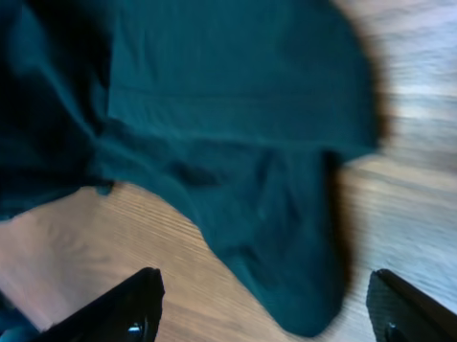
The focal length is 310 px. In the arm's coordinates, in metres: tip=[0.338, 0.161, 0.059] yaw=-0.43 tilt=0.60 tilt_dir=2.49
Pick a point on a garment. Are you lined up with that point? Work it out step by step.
Garment: pixel (195, 100)
Going straight down, the gripper lands at: (346, 206)
Error right in the picture ~ -0.095 m
Error up in the picture ~ 0.047 m
Picture right, in the arm's axes = (cos(yaw), sin(yaw)) = (cos(-0.43), sin(-0.43)) = (0.909, -0.417)
Picture up, in the arm's axes = (-sin(yaw), cos(yaw)) = (0.417, 0.909)
Move = error right * picture right + error up * picture up = -0.095 * (0.909, -0.417) + 0.047 * (0.417, 0.909) = (-0.067, 0.082) m
Goal = tip + move = (0.338, 0.161) + (-0.067, 0.082) = (0.271, 0.243) m
Length of the move = sqrt((-0.067)**2 + 0.082**2) = 0.106 m
Lined up (within 0.02 m)? 0.106 >= 0.02, so no
